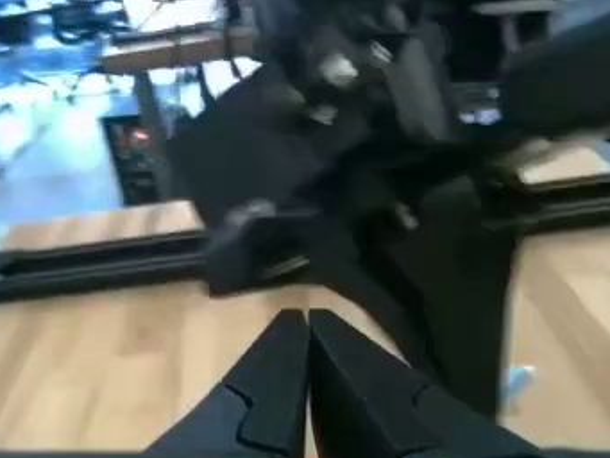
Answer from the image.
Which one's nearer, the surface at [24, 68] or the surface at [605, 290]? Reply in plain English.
The surface at [605, 290], I think.
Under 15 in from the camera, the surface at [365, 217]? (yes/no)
Yes
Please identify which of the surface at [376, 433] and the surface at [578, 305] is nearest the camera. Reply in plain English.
the surface at [376, 433]
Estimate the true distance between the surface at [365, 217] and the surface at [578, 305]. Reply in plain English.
I get 15.0 in.
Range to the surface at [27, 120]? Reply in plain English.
I'd estimate 170.1 in.
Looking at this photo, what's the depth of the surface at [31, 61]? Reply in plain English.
166.8 in.
